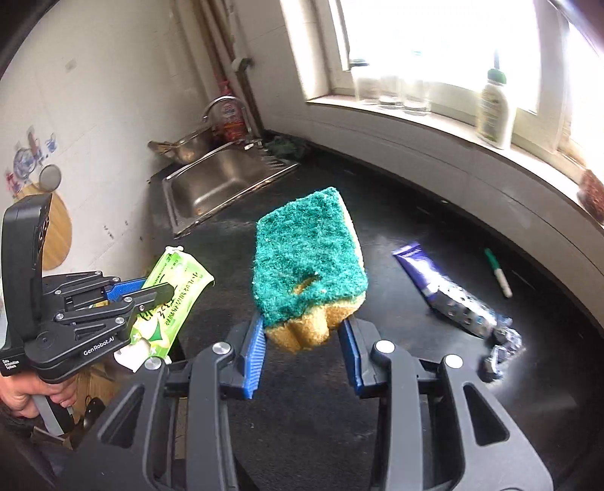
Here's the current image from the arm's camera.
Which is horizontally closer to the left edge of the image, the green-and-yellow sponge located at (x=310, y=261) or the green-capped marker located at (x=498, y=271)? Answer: the green-and-yellow sponge
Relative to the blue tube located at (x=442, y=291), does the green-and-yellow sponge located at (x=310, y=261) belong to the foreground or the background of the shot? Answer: the foreground
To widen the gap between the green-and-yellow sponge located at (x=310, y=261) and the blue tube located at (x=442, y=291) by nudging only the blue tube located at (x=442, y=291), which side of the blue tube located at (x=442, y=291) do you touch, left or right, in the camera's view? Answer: left
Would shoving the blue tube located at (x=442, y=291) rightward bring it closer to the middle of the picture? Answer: no
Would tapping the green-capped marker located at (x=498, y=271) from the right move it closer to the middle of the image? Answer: yes
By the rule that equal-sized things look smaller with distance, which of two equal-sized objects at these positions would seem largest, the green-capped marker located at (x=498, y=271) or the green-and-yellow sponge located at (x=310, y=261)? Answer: the green-and-yellow sponge
